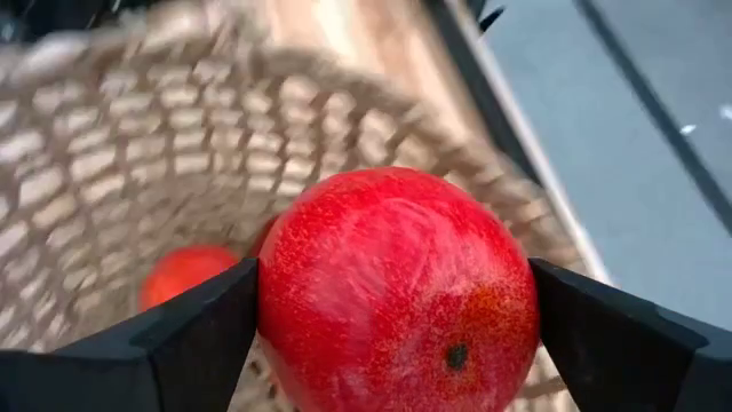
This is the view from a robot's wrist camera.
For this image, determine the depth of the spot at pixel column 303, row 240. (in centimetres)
8.9
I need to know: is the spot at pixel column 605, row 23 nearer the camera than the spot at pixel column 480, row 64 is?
no
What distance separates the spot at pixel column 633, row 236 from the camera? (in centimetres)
116.8
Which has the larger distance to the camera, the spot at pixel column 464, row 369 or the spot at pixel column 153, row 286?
spot at pixel column 153, row 286
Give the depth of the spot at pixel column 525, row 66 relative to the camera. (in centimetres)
131.6
